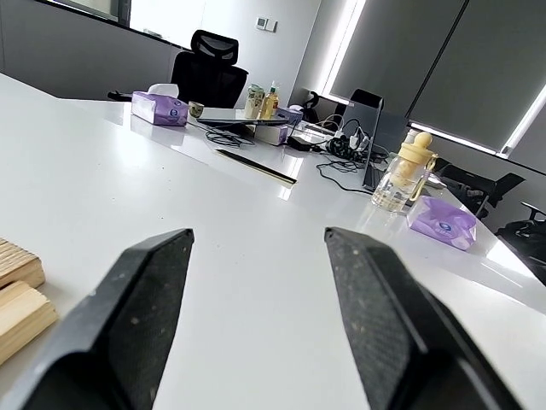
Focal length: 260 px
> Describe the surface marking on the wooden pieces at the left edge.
The light wooden pieces show natural wood grain lines.
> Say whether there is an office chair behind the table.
Yes, there is a black office chair behind the table.
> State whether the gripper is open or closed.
Open
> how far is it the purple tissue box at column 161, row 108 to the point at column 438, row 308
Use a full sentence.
Going straight from the purple tissue box at column 161, row 108 to the point at column 438, row 308 covers 76.6 centimeters.
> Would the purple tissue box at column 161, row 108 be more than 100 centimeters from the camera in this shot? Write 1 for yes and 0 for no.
0
